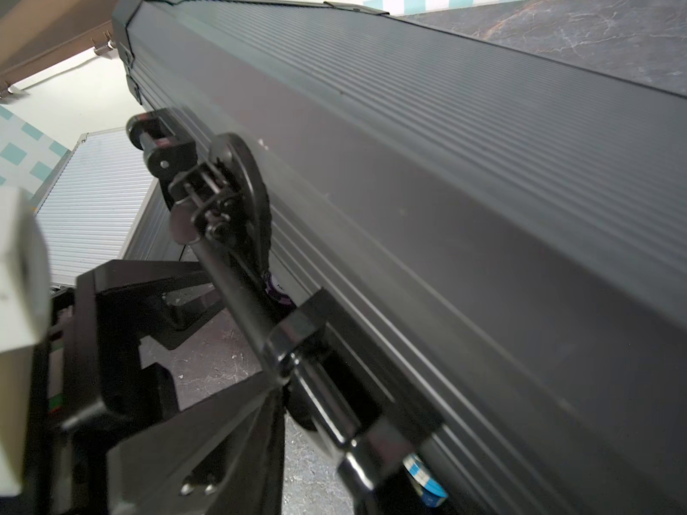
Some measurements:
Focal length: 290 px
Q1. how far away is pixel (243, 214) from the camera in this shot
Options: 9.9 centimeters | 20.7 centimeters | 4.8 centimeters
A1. 9.9 centimeters

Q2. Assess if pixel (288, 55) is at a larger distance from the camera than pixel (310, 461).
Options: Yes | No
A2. No

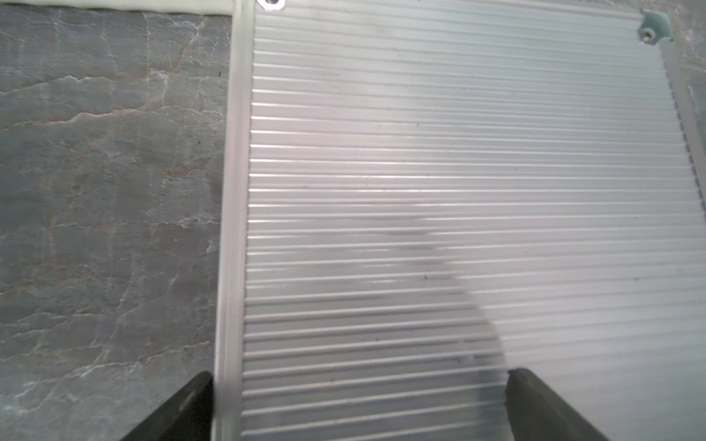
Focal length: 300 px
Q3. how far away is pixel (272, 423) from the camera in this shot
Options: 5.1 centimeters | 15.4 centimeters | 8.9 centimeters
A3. 8.9 centimeters

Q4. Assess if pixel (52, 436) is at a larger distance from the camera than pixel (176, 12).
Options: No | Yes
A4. No

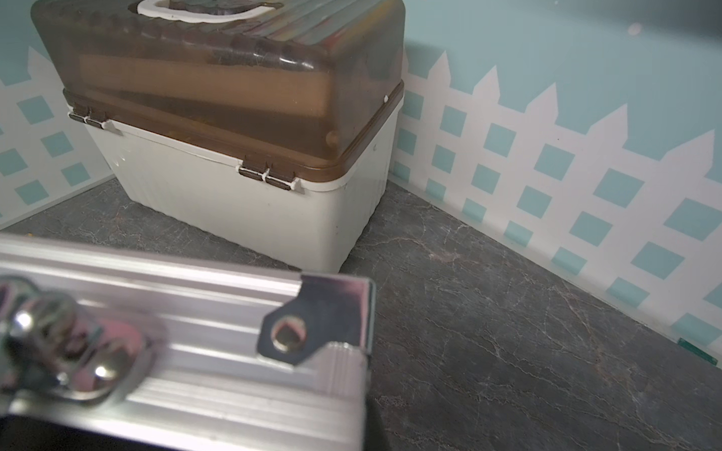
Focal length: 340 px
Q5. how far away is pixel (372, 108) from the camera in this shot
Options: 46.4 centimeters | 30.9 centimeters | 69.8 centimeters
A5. 30.9 centimeters

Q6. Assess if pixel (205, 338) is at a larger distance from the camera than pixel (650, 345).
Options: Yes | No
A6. No

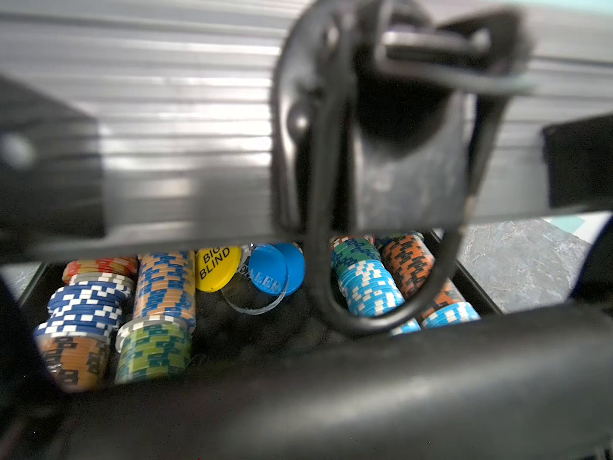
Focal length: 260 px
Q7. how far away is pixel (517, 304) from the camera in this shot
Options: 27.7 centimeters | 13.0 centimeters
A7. 27.7 centimeters

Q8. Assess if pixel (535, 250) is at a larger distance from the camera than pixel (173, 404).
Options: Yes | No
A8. Yes

